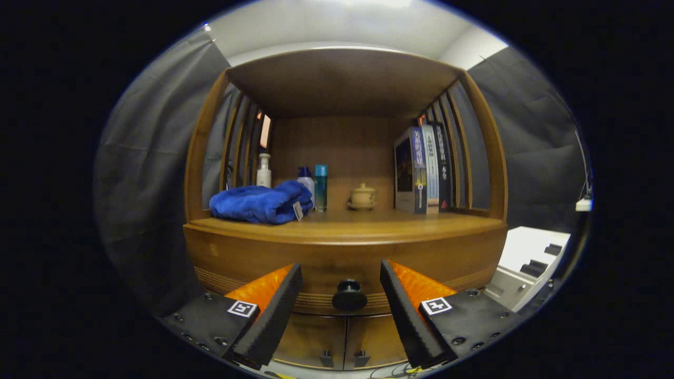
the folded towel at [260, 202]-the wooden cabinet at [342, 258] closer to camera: the wooden cabinet
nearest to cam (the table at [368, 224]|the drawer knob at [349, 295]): the drawer knob
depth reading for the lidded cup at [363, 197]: 48.1 cm
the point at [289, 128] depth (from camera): 56.7 cm
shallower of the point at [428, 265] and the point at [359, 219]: the point at [428, 265]
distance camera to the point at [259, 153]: 48.0 cm
